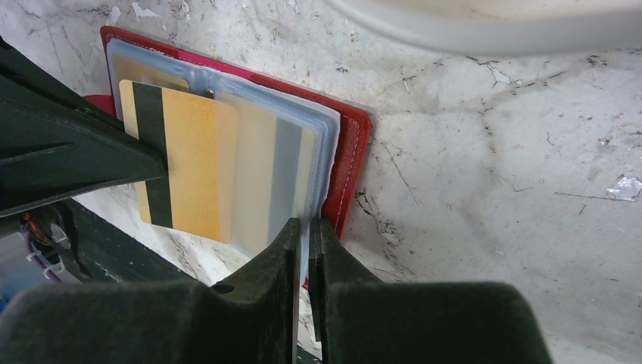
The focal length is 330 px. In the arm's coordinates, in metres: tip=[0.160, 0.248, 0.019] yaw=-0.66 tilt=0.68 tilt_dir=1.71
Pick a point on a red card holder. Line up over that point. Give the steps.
Red card holder: at (355, 119)
Spot straight below the gripper: (319, 214)
Error right in the picture ≈ 0.018 m
Error up in the picture ≈ 0.050 m
Picture right, in the arm's axes = (cos(yaw), sin(yaw)) = (cos(-0.66), sin(-0.66)) = (0.790, -0.613)
Picture up, in the arm's axes = (-sin(yaw), cos(yaw)) = (0.613, 0.790)
Move = error right × picture right + error up × picture up = 0.018 × (0.790, -0.613) + 0.050 × (0.613, 0.790) = (0.045, 0.028) m
Target = tip + move = (0.160, 0.248) + (0.045, 0.028) = (0.205, 0.276) m
Length of the move = √(0.045² + 0.028²) = 0.053 m
Already lined up (within 0.02 m)? 0.053 ≥ 0.02, so no
